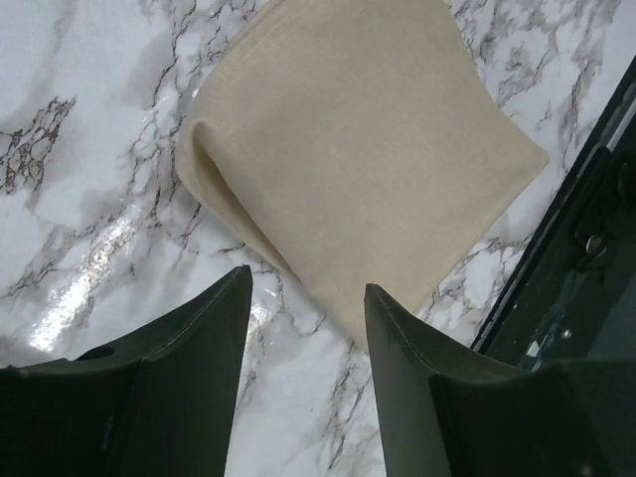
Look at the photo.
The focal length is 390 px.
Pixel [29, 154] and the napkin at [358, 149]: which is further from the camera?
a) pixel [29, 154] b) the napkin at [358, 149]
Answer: b
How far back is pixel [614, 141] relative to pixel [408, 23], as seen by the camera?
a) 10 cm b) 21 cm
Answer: a
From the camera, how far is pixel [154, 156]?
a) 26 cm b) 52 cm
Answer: a
